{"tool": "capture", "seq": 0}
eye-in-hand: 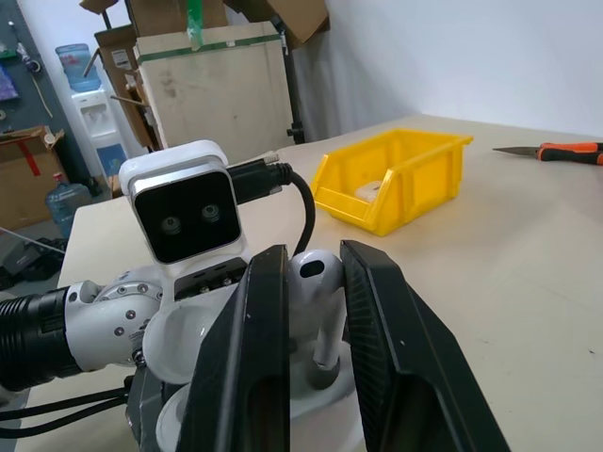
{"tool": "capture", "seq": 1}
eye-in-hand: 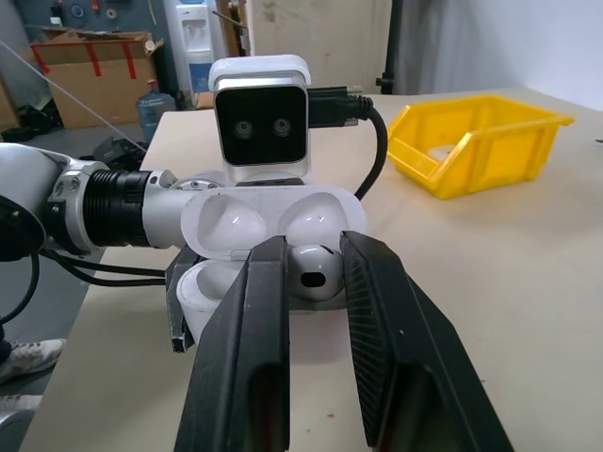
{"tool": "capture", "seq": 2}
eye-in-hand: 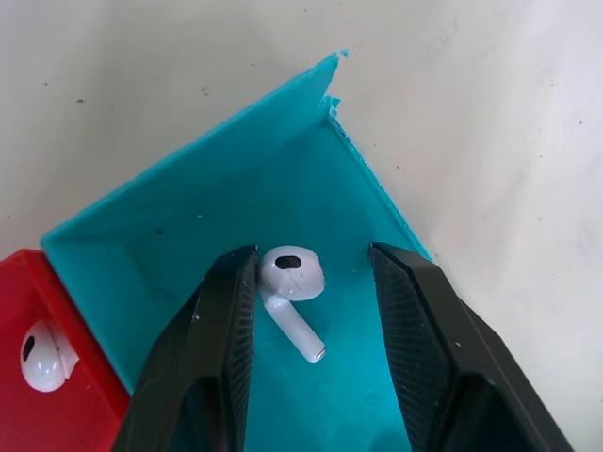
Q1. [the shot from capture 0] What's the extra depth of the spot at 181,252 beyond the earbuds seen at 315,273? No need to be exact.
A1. 7 cm

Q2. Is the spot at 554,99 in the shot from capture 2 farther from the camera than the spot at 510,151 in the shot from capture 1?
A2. no

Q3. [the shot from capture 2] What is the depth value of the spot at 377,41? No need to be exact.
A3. 11 cm

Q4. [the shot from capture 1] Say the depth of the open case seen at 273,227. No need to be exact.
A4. 12 cm

